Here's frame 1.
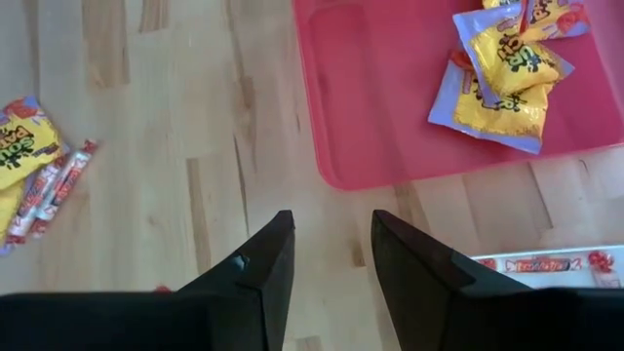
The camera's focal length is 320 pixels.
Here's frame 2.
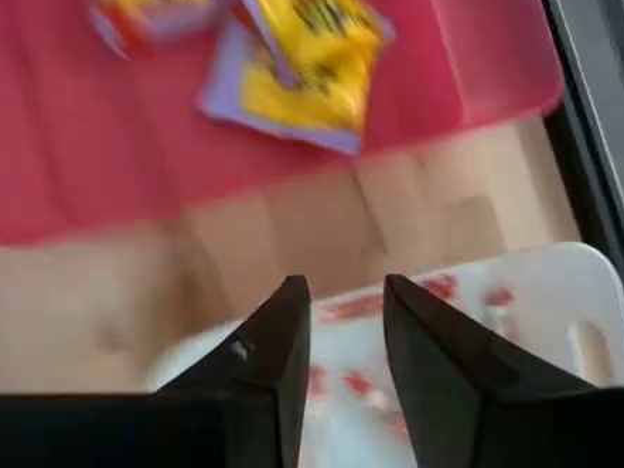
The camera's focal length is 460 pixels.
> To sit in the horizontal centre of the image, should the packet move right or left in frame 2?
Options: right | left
right
